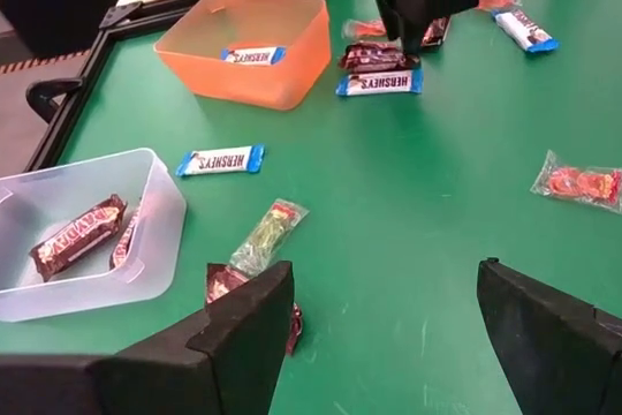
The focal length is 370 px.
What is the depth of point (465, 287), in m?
0.280
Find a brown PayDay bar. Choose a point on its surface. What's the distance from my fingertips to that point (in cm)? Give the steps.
Where the fingertips would meet: pixel (388, 276), depth: about 11.0 cm
Brown PayDay bar: pixel (92, 228), depth: about 35.0 cm
Ahead = object depth - fingertip depth = 35.0 - 11.0 = 24.0 cm
Right of the fingertips: about -25.7 cm
Down from the fingertips: about -0.2 cm
Total distance = sqrt(ahead^2 + right^2 + down^2) = sqrt(24.0^2 + (-25.7)^2 + (-0.2)^2) = 35.2 cm
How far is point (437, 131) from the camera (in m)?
0.367
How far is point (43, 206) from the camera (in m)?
0.378
